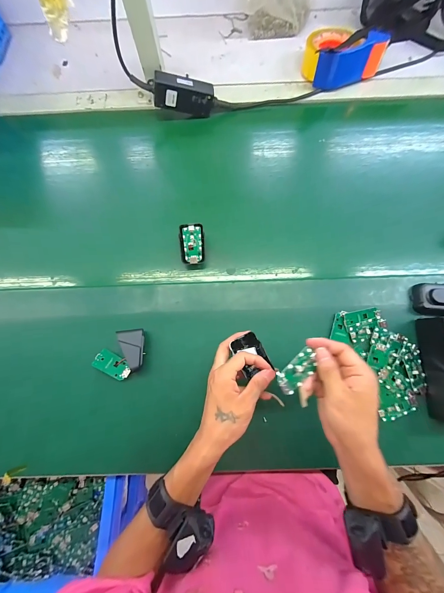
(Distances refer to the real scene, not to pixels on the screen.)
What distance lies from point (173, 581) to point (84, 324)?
0.391 meters

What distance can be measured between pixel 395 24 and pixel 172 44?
519mm

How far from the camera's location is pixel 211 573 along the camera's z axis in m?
0.253

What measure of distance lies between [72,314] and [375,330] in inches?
21.11

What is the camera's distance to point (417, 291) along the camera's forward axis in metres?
0.417

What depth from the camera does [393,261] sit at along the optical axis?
1.918 ft

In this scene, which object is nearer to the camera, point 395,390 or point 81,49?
point 395,390

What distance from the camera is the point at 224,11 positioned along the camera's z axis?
61.2 cm

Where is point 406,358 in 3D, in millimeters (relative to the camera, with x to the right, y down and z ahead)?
(296, 99, 393)

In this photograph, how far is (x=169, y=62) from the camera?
0.565 meters

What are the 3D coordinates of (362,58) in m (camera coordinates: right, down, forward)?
(0.282, -0.478, 0.492)

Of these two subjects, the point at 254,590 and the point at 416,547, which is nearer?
the point at 254,590

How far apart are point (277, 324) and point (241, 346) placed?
0.367 ft

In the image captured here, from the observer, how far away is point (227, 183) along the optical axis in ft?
2.214

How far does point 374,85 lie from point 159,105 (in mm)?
539

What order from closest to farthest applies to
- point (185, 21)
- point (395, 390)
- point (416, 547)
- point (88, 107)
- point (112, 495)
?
point (416, 547) → point (395, 390) → point (112, 495) → point (88, 107) → point (185, 21)

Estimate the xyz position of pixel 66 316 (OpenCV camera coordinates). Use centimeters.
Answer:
(-28.7, 3.7, 45.1)

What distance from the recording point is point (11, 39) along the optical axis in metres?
0.620

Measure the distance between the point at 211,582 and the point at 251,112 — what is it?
31.53 inches

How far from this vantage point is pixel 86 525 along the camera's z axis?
54.9 centimetres

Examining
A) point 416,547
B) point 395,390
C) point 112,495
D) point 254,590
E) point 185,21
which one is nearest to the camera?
point 254,590

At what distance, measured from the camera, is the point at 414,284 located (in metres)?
0.425

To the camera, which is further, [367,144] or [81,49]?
[81,49]
